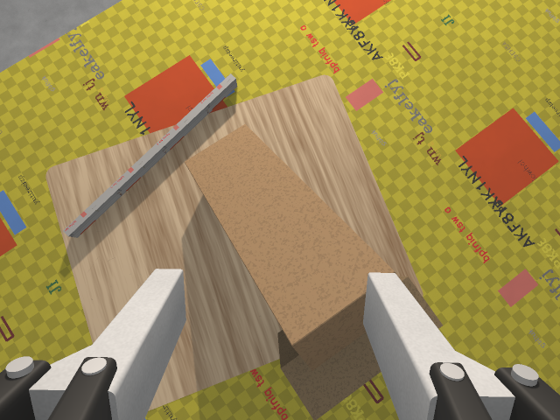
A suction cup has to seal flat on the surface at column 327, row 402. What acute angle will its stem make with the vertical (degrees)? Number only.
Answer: 0
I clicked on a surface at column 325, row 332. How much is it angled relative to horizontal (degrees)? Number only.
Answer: 52
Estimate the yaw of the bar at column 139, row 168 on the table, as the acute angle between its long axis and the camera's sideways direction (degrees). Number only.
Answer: 46
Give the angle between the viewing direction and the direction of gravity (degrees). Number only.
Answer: 9
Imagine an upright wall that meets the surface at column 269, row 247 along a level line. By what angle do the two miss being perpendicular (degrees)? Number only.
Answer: 38
